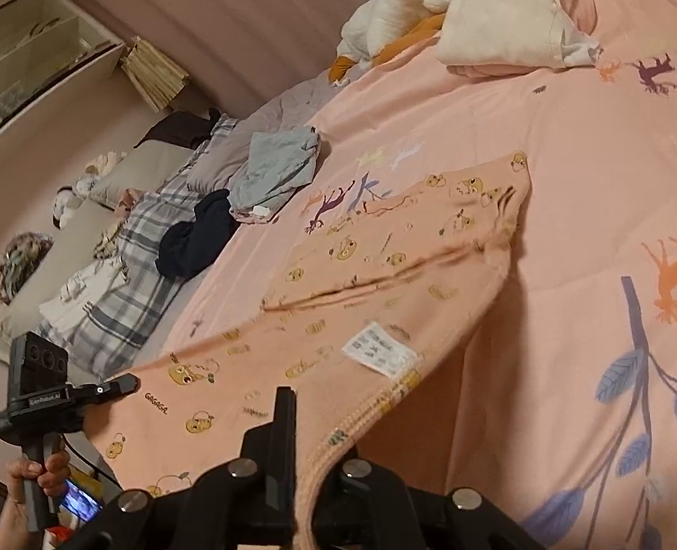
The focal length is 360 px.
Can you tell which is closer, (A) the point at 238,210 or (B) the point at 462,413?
(B) the point at 462,413

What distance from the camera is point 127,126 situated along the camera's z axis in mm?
1519

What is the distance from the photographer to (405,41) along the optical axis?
0.652 meters

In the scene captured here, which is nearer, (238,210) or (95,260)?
(238,210)

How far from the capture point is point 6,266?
0.884m

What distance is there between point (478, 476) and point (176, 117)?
1.911 meters

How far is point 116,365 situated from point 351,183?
798mm

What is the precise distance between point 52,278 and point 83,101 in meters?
1.085

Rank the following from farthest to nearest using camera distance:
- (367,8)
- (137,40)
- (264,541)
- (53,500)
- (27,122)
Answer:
1. (137,40)
2. (27,122)
3. (367,8)
4. (53,500)
5. (264,541)

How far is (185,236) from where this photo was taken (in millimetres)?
945

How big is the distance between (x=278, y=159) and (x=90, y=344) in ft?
2.411

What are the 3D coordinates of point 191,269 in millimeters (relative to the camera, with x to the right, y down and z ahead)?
(-406, -21, 922)

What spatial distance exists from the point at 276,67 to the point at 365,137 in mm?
1064

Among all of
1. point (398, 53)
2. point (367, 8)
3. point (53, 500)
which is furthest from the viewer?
point (367, 8)

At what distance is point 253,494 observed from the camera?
0.233 ft

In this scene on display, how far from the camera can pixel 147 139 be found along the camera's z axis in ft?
4.750

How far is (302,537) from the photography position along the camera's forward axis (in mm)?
64

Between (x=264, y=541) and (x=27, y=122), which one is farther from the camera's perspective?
(x=27, y=122)

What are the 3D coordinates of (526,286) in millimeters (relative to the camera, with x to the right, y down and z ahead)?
(147, 6, 247)

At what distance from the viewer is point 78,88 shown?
1.228 m

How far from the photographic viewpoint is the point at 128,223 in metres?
1.042

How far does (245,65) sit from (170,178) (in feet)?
2.343

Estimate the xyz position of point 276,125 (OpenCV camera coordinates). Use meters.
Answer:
(-0.237, -0.611, 1.324)
